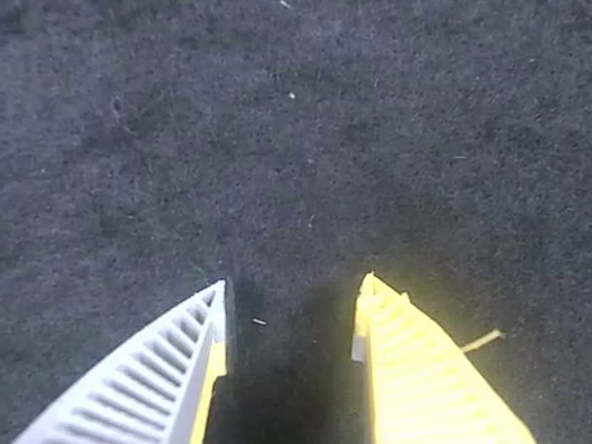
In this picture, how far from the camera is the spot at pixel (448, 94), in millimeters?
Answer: 136
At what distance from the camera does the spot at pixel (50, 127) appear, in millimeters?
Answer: 117
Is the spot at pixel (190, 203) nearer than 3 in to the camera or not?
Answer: no
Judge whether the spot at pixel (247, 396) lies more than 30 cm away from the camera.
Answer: no
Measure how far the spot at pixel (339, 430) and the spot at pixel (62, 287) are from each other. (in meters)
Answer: 0.070
